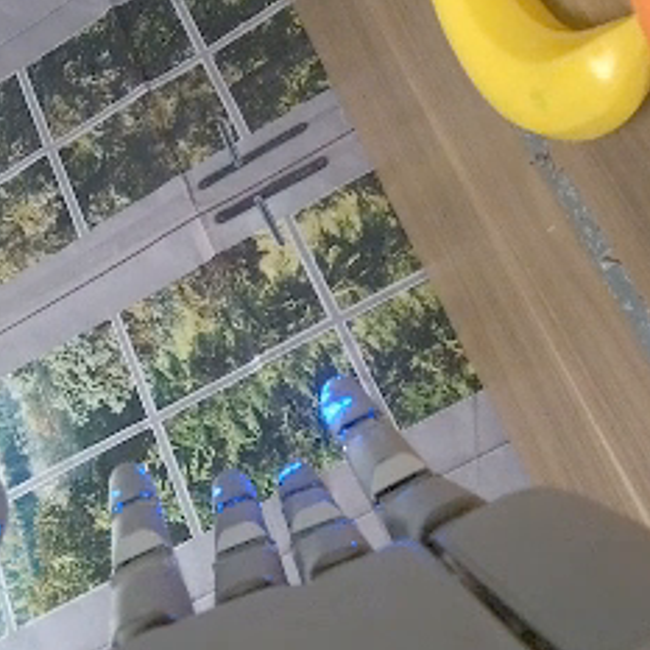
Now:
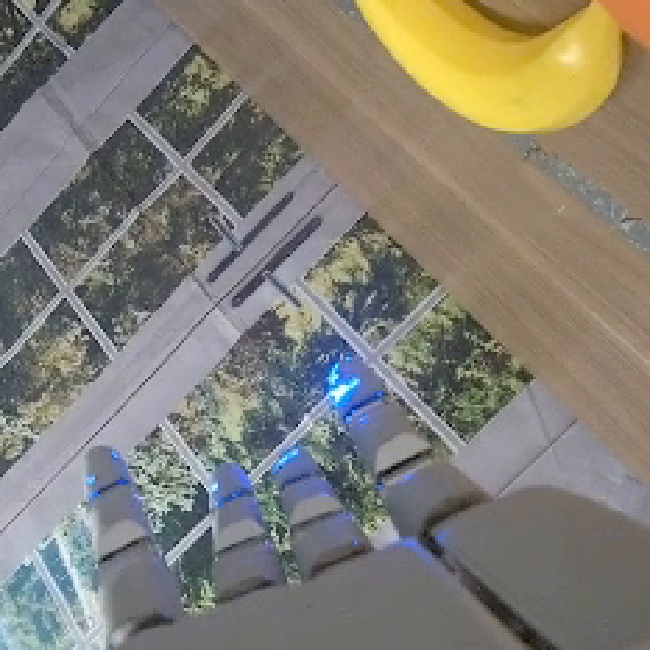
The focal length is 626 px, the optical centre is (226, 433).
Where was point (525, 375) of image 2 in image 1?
[476, 384]
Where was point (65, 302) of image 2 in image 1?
[46, 160]
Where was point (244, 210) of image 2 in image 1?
[253, 125]
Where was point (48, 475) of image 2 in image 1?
out of view
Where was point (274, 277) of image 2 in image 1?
[265, 206]
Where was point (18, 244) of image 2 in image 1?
[11, 80]
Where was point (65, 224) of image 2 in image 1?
[66, 76]
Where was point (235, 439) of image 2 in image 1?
[182, 357]
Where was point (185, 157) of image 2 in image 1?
[209, 46]
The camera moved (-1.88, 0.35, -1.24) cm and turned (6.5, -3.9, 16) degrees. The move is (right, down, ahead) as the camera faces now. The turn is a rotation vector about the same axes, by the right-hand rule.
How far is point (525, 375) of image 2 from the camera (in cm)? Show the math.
In image 1: (476, 384)
Lens distortion: small
With the camera's turn undone = (476, 384) rotated by (-6.5, 3.9, -16) degrees = (510, 379)
Shift in x = 510 − 525 = -15 px
Pixels from centre = 510 − 226 = 284 px
Depth = (focal length × move right − pixels from centre × move ahead) ÷ shift = (626 × (-1.88) − 284 × (-1.24)) ÷ (-15) = (-1176.88 − (-352.16)) ÷ (-15) = -824.72 ÷ (-15) = 55.0 cm
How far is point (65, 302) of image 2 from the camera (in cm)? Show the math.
In image 1: (46, 160)
Lens distortion: small, but non-square pixels can throw off triangulation
Estimated depth ≈ 76.0 cm
